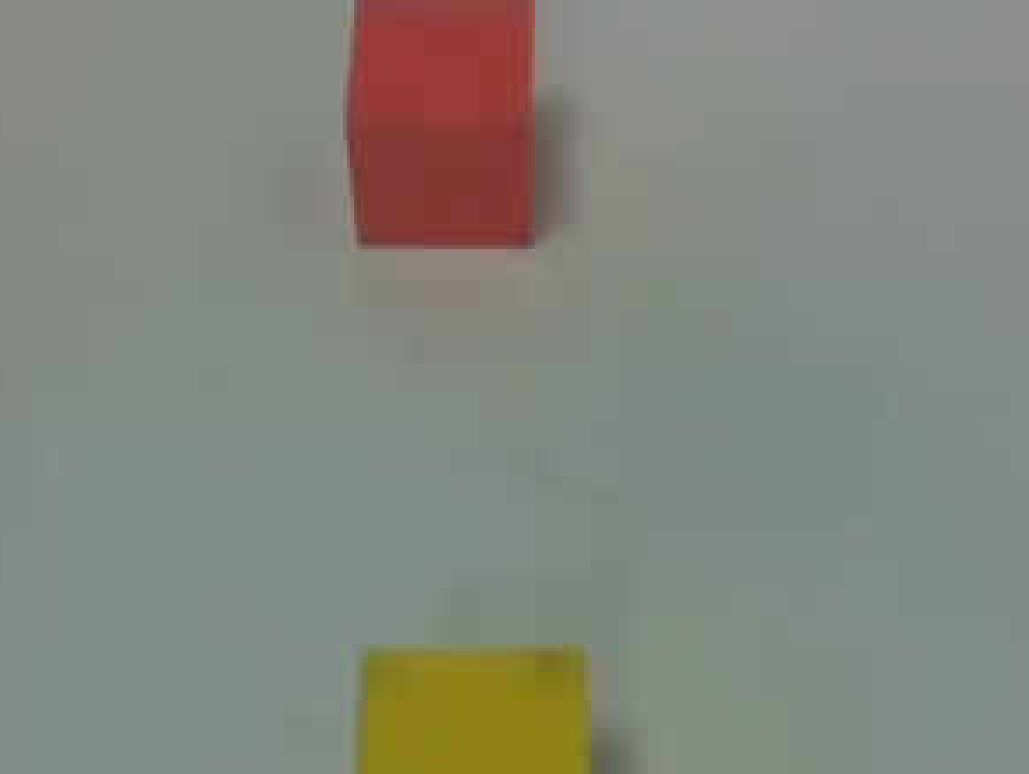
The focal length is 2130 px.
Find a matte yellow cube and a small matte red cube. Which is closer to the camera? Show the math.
Matte yellow cube: at (474, 765), depth ~ 35.6 cm
Small matte red cube: at (442, 61), depth ~ 45.5 cm
Depths: 35.6 < 45.5
Closer to the camera: matte yellow cube
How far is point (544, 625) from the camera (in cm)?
42.0
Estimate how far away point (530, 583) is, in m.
0.426
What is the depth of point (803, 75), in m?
0.512
